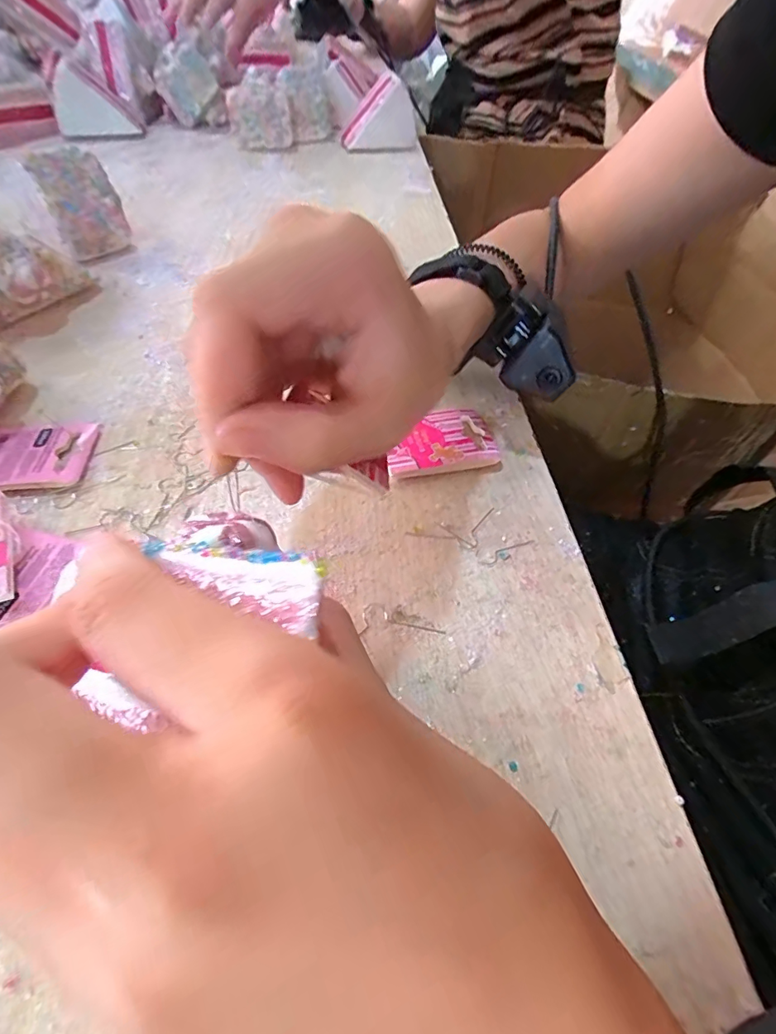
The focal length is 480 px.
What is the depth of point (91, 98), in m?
0.506
